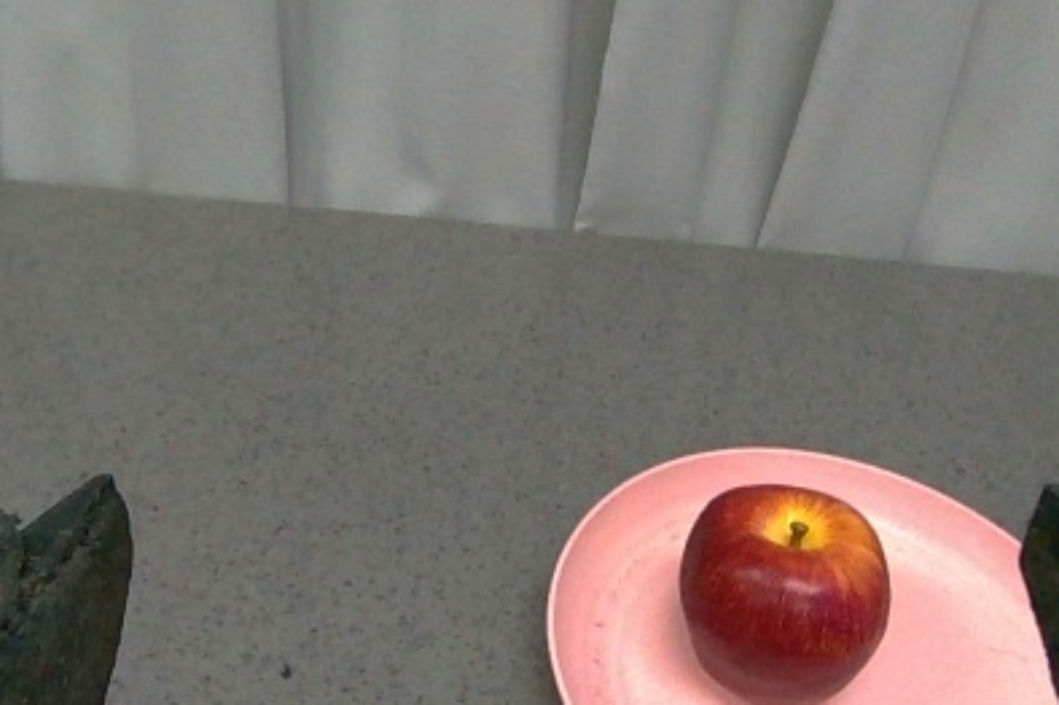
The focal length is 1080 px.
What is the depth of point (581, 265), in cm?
70.8
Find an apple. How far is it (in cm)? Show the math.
Pixel: (783, 566)
Endpoints: (681, 597), (888, 597)
Span in pixels = 888 - 681 = 207 px
True span ≈ 7.3 cm
Depth = focal length · true span / span in pixels = 1080 · 7.3 / 207 = 38.1 cm
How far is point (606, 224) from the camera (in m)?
0.74
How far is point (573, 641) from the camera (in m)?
0.42
